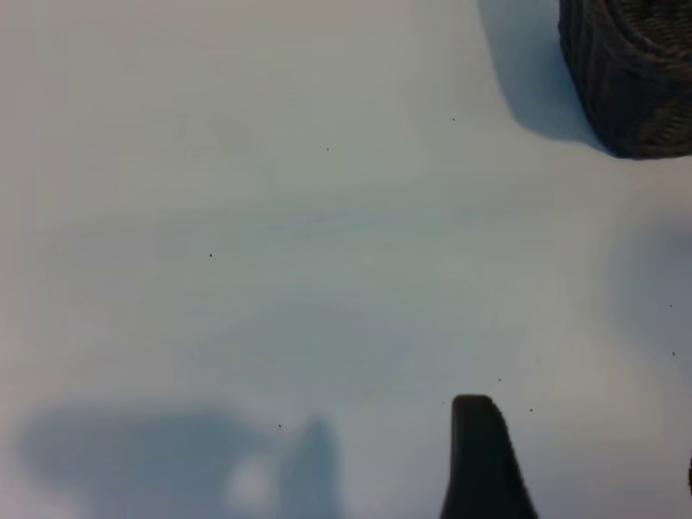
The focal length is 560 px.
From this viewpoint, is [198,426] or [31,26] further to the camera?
[31,26]

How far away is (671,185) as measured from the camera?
27.8 centimetres

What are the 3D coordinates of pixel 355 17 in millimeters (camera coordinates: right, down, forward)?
(1, -129, 318)

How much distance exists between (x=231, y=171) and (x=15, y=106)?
4.65 inches

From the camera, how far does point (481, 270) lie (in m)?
0.25

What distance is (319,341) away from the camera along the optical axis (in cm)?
23.7

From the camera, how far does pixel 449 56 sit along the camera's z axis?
1.011 ft

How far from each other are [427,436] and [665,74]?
0.17 meters

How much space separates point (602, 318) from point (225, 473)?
0.17 meters

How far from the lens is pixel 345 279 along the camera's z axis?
24.9 cm

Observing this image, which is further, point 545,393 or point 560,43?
point 560,43

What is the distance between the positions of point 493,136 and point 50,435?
0.24 meters

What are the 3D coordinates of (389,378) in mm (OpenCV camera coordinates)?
(15, 55, 231)

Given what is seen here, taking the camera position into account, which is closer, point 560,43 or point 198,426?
point 198,426

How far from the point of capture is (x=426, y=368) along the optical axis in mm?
234

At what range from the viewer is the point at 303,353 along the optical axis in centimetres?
23.5

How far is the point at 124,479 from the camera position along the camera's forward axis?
212 millimetres

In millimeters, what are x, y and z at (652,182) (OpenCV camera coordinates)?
(148, -31, 279)

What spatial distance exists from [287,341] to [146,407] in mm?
61

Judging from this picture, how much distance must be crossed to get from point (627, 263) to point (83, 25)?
307 mm

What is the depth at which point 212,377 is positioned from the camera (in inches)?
9.02
